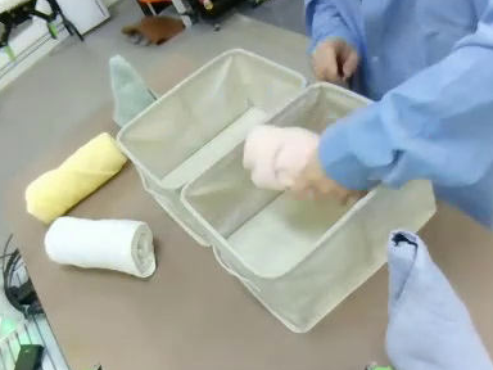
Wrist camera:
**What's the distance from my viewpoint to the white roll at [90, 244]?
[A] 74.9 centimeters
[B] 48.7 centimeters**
A

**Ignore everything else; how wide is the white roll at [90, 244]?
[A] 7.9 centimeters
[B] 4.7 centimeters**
A

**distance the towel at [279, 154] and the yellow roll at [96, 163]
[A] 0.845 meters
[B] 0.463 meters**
B

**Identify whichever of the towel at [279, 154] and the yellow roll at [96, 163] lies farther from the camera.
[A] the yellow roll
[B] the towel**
A

